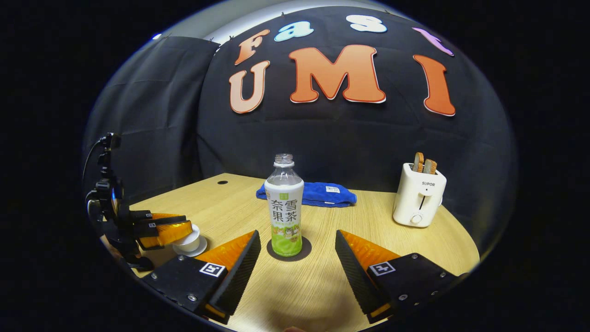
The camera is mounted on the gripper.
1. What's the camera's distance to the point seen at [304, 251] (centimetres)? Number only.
23.2
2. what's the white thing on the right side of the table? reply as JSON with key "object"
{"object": "toaster"}
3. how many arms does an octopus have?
An octopus has eight arms.
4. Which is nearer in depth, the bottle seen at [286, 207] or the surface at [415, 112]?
bottle seen at [286, 207]
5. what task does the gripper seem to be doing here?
It seems to be reaching for the drink bottle or has just set it down, with its open jaws on either side of it.
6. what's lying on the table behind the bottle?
A folded blue cloth is lying behind the bottle.
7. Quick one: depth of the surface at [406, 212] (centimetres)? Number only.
25.7
